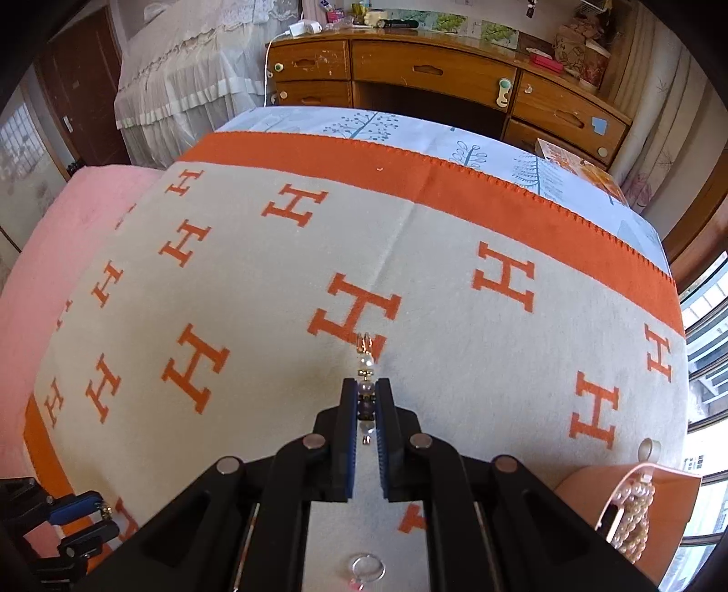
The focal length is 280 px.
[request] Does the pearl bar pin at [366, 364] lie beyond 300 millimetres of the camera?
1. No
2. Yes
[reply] 1
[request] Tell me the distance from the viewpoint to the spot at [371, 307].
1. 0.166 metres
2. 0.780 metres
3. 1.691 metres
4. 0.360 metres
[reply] 1
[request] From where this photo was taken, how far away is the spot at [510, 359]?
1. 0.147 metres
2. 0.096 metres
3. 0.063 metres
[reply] 1
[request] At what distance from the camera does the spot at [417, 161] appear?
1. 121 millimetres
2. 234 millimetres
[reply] 2
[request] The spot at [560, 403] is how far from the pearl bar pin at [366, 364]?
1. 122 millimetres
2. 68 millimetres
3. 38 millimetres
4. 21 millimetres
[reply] 1
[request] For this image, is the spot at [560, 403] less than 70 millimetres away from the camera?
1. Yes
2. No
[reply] 2
